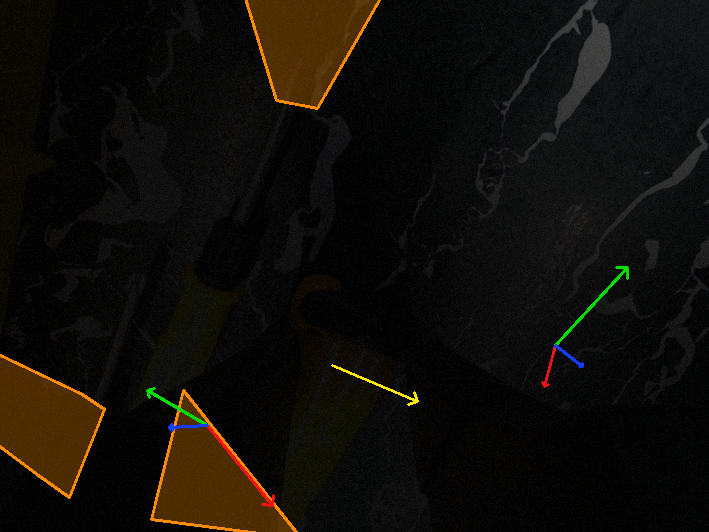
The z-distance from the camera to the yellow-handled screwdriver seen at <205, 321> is 132 mm.
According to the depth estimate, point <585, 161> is 127 mm from the camera.
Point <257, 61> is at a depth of 115 mm.
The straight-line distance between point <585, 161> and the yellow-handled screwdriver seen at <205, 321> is 124 mm.
